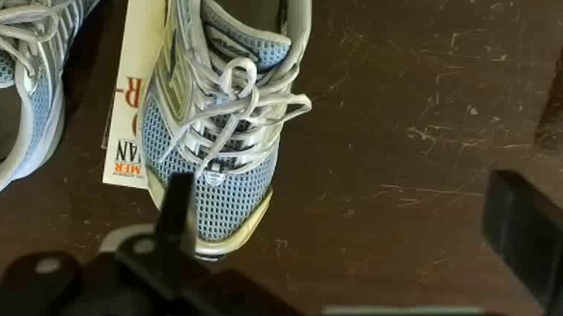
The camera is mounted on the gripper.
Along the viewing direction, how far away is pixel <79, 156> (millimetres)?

451 millimetres.

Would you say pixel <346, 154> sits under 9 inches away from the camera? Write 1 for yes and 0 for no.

0

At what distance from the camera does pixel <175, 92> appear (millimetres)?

332 millimetres.

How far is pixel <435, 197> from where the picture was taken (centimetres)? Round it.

51 centimetres.

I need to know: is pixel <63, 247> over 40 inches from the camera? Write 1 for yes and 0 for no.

0

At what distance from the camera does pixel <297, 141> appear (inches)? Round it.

19 inches.

